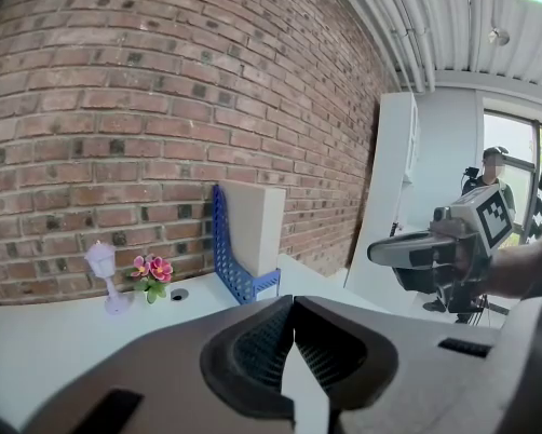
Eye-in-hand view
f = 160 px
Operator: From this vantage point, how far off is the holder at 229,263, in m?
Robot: Approximately 0.452 m.
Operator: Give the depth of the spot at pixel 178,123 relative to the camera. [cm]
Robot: 38.2 cm, roughly.
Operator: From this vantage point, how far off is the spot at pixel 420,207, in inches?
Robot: 60.7 in.
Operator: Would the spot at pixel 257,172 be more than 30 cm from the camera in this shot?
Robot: yep
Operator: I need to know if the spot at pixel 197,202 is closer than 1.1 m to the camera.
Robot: yep
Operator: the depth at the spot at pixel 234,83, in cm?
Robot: Roughly 43.1 cm from the viewpoint.
